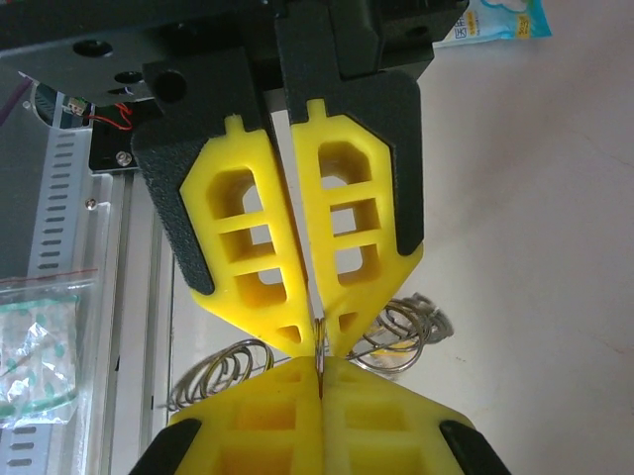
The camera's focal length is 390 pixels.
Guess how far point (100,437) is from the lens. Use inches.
11.7 in
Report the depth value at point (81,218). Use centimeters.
34.9 cm
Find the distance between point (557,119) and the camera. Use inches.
13.9 in
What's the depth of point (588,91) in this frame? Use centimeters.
36.0 cm
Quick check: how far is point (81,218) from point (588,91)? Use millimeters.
482 mm
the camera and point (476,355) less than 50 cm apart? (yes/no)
yes
